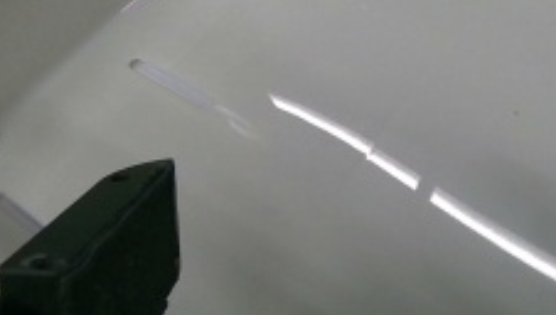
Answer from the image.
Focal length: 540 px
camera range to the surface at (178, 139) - 161 millimeters
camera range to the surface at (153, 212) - 84 millimeters
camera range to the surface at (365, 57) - 164 millimeters
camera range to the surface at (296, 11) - 176 millimeters
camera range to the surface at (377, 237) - 137 millimeters
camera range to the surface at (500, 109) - 148 millimeters
